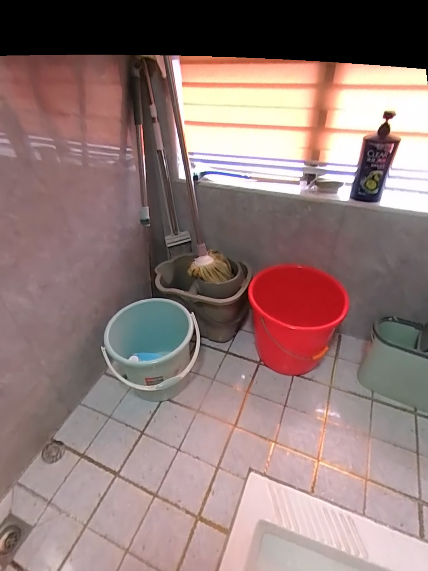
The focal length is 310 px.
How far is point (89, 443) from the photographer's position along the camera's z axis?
1.091 metres

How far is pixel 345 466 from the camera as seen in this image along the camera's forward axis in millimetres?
1022

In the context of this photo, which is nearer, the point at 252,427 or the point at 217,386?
the point at 252,427

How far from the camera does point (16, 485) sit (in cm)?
100.1

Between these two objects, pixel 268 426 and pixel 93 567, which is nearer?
pixel 93 567

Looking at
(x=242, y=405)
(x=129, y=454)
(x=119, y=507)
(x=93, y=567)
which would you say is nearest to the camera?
(x=93, y=567)

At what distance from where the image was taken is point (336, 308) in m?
1.101

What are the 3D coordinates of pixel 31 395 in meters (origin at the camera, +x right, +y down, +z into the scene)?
(-0.578, 0.347, 0.989)

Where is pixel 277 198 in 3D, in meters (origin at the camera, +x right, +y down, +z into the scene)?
(0.242, -0.329, 1.186)

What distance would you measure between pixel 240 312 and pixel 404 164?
79.4 cm

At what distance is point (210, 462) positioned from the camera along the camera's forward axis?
3.415ft

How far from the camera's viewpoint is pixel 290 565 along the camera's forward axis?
0.950 meters

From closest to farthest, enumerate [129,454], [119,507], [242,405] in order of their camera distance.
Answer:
[119,507], [129,454], [242,405]

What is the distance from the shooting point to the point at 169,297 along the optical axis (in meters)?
1.268

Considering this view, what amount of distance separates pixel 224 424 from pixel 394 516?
1.845ft

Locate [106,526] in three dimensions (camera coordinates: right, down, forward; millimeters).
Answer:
(-314, 703, 915)

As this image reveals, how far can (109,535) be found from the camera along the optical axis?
0.900m

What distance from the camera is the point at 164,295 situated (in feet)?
4.184

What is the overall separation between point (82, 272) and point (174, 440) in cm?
66.8

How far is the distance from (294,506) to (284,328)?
1.755 feet

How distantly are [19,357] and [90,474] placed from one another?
448 mm

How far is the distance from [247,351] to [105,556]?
809 mm

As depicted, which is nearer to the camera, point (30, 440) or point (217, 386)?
point (30, 440)
